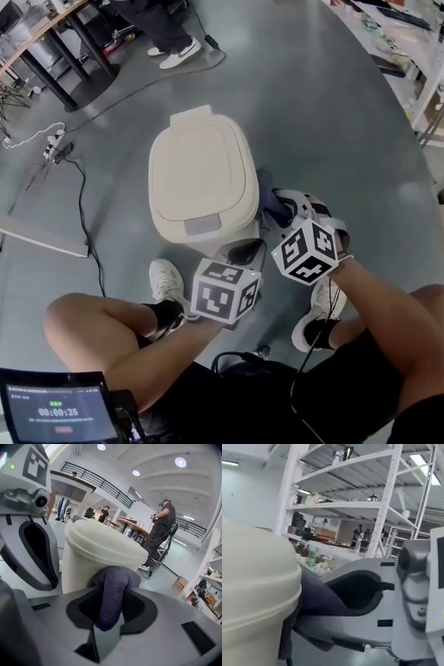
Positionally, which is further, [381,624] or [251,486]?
[251,486]

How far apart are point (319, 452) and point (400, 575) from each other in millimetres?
2391

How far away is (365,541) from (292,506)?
50.97 inches

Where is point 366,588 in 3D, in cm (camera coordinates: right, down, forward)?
(3.4, 3.3, 14.7)

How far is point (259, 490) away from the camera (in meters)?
5.001

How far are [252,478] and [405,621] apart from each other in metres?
6.049

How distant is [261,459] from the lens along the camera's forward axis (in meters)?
4.129

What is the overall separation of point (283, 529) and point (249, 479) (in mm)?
3693

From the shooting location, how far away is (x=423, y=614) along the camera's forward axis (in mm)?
88

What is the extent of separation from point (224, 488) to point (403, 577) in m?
5.970

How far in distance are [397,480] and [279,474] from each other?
4966 millimetres

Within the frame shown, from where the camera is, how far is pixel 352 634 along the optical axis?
0.106 m

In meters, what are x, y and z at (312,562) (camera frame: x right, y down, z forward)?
(-0.328, 0.116, 2.416)

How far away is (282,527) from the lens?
2.473 m

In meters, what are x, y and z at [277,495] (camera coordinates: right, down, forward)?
(-1.967, -2.194, 5.347)

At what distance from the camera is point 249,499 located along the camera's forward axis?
16.024 feet

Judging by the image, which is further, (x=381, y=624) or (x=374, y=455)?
(x=374, y=455)

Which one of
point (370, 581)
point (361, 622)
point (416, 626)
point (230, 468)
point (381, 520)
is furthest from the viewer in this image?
point (230, 468)

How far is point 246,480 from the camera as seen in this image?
4683 mm

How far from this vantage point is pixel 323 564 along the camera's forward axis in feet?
7.577

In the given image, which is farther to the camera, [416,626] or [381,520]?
[381,520]

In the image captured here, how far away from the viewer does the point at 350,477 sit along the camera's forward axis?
1779 mm

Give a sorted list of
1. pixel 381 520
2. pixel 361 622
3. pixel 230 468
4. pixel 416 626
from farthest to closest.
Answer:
pixel 230 468, pixel 381 520, pixel 361 622, pixel 416 626
